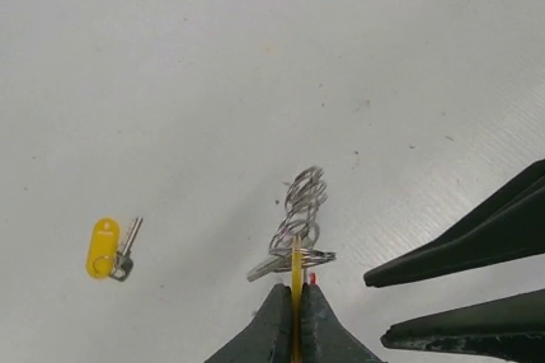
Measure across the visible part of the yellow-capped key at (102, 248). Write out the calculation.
True size ~ 4.8 cm
Edge pixels: (97, 278), (109, 219)
Size in pixels = sqrt((109 - 97)**2 + (278 - 219)**2) = 60 px
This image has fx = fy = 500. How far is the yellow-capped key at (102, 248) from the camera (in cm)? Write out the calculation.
Depth = focal length * true size / size in pixels = 500 * 4.8 / 60 = 40.0 cm
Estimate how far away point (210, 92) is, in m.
0.408
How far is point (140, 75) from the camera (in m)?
0.417
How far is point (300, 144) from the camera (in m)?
0.394
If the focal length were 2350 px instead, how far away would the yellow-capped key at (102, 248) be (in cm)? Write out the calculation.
Depth = focal length * true size / size in pixels = 2350 * 4.8 / 60 = 188.0 cm
